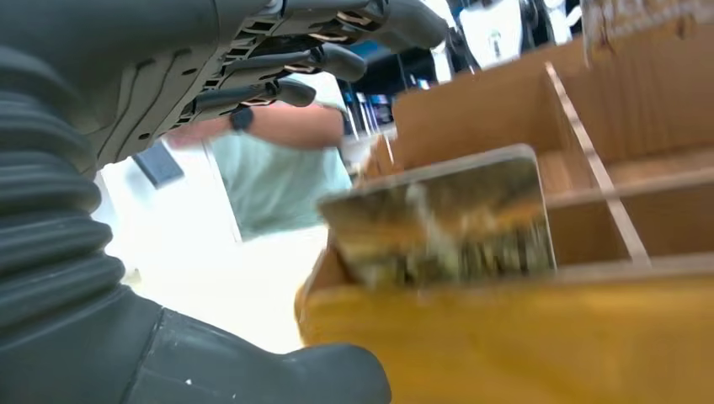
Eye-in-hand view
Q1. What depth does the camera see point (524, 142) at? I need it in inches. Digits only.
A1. 8.5

